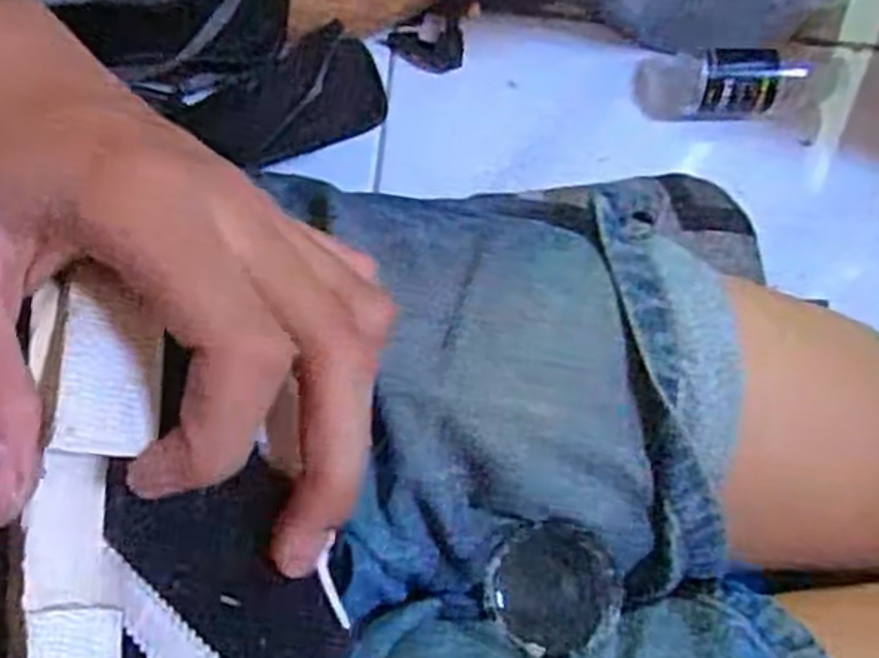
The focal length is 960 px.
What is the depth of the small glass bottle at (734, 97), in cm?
54.7
